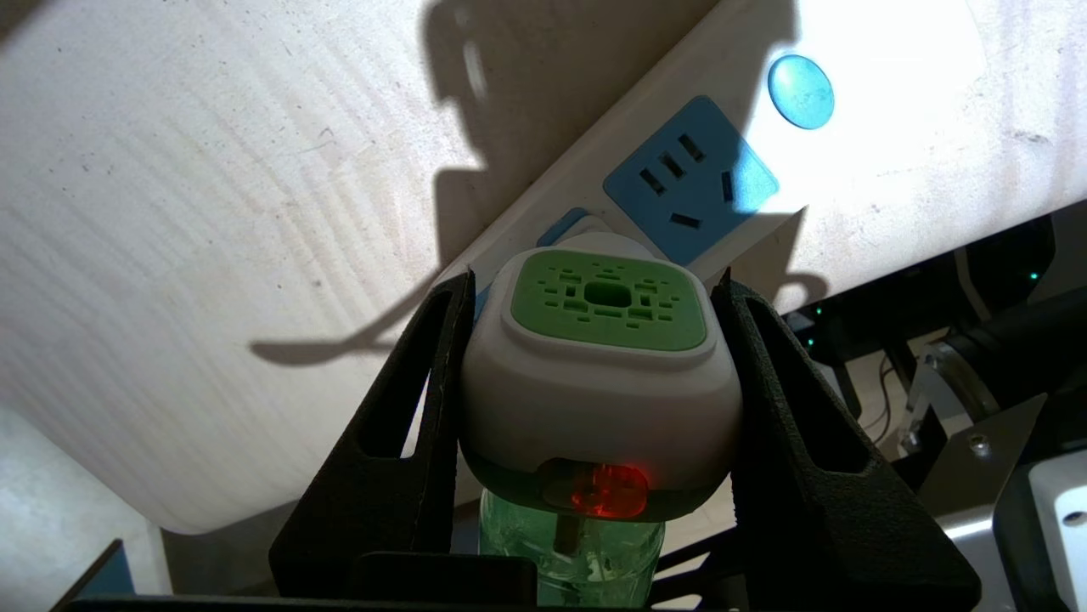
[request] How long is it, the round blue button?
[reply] Best guess, 19 mm.
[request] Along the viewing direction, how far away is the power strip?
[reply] Maybe 137 mm.
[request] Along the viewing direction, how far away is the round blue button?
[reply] Around 129 mm.
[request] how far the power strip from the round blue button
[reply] About 24 mm.
